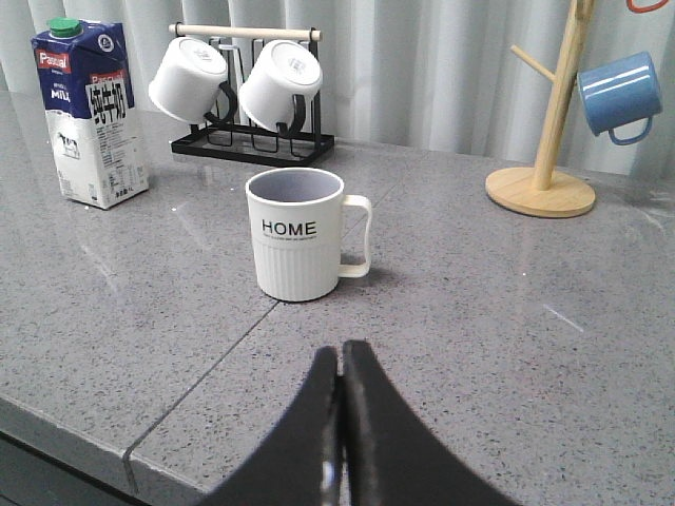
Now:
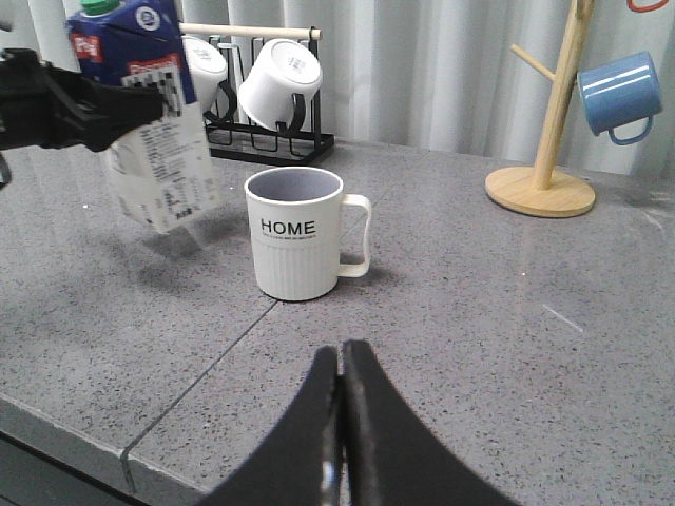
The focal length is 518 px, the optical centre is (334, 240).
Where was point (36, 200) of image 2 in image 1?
[37, 202]
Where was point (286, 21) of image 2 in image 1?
[287, 22]
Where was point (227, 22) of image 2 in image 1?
[228, 23]
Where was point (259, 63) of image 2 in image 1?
[260, 65]
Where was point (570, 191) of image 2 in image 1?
[570, 191]
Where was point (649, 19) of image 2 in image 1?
[648, 19]
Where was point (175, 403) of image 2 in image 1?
[177, 403]
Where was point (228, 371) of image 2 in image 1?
[229, 372]
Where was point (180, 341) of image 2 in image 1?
[182, 341]
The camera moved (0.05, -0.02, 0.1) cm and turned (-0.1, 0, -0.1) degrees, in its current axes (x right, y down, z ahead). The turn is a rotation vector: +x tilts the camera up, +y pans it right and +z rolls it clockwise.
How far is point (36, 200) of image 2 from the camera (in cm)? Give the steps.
In image 1: (37, 202)
Lens distortion: small
Without the rotation = (37, 202) rotated by (0.1, 0, 0.1) degrees = (37, 201)
Parallax in x = 37 - 36 = 1 px, too small to triangulate
Depth ≈ 64.3 cm
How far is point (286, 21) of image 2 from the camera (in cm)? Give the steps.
In image 1: (287, 22)
Lens distortion: small
Without the rotation = (287, 22) rotated by (0.1, 0, 0.1) degrees = (287, 21)
Parallax in x = 287 - 286 = 1 px, too small to triangulate
Depth ≈ 83.6 cm
